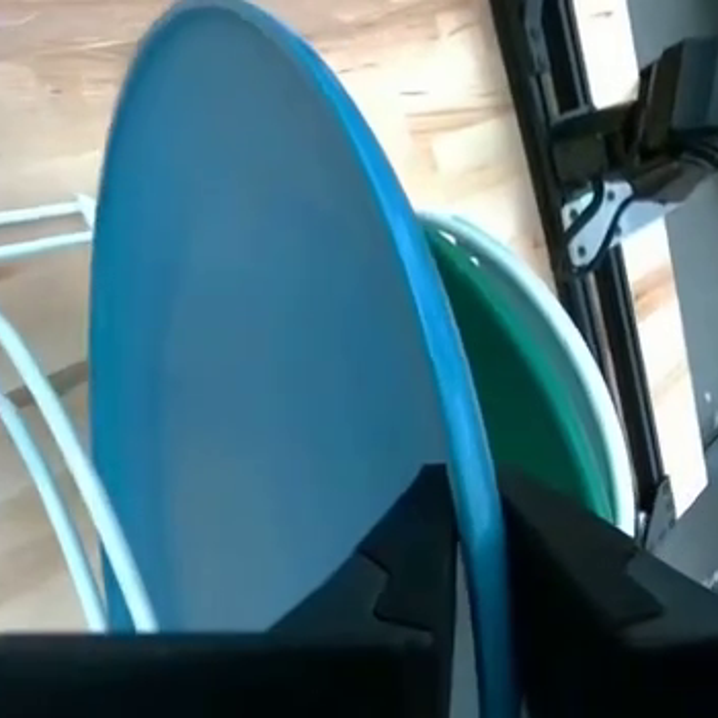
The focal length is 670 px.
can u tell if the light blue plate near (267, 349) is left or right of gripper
left
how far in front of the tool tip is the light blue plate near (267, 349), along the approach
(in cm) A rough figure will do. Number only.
6
